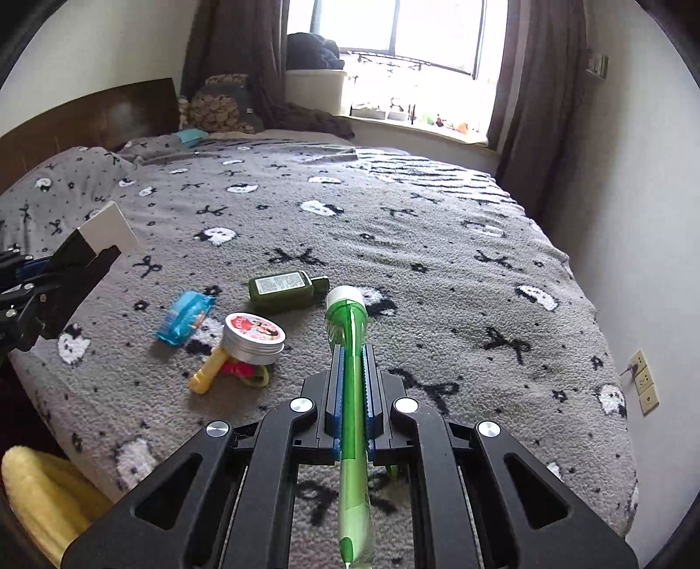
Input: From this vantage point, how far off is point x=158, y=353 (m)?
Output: 0.262 m
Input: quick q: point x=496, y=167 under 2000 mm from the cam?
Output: yes
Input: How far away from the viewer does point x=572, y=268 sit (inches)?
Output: 45.5 in
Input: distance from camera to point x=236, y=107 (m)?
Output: 1.294 m
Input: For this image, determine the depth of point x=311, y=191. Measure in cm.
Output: 64.7 cm
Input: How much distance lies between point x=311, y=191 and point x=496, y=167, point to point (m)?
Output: 1.334 m
